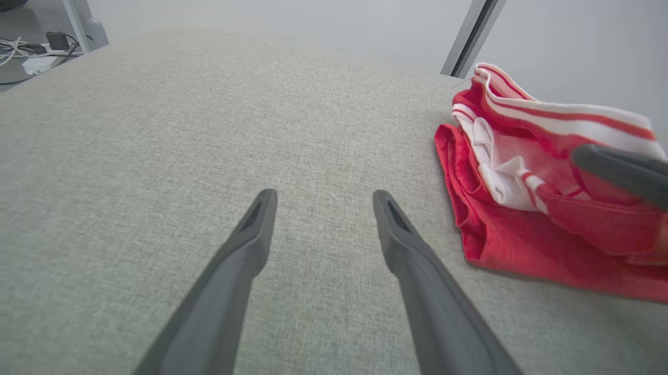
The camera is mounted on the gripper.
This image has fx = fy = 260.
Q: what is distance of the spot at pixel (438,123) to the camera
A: around 25.1 cm
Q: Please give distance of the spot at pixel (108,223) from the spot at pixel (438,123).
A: around 26.6 cm
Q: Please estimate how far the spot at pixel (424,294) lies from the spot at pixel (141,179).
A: around 17.1 cm
